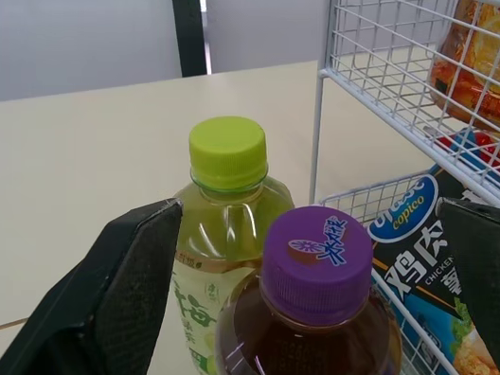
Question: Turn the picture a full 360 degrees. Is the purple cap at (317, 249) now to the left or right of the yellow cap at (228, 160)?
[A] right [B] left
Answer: [A] right

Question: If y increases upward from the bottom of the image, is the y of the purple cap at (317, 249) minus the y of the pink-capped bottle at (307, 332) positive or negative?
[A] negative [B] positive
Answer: [B] positive

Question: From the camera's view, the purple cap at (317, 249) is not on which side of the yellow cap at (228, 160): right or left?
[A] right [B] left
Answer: [B] left

